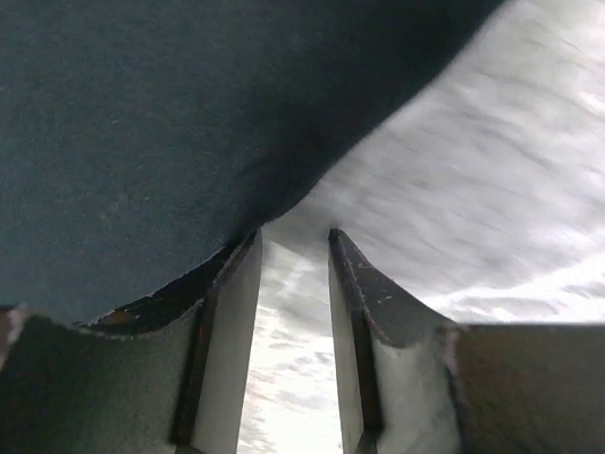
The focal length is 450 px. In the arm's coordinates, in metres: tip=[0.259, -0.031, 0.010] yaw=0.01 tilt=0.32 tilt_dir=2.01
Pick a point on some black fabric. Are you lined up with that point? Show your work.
Black fabric: pixel (166, 70)
Spot straight below the gripper: (296, 229)
Offset right in the picture ≈ -0.034 m
Offset up in the picture ≈ 0.055 m
Picture right, in the arm's axes = (cos(yaw), sin(yaw)) = (cos(0.01), sin(0.01)) = (1.000, 0.010)
Picture up, in the arm's axes = (-sin(yaw), cos(yaw)) = (-0.010, 1.000)
Move = offset right × picture right + offset up × picture up = -0.034 × (1.000, 0.010) + 0.055 × (-0.010, 1.000) = (-0.035, 0.055) m
Goal = tip + move = (0.259, -0.031) + (-0.035, 0.055) = (0.224, 0.024) m
Length of the move = √((-0.035)² + 0.055²) = 0.065 m
Lined up (within 0.02 m)? 0.065 ≥ 0.02, so no
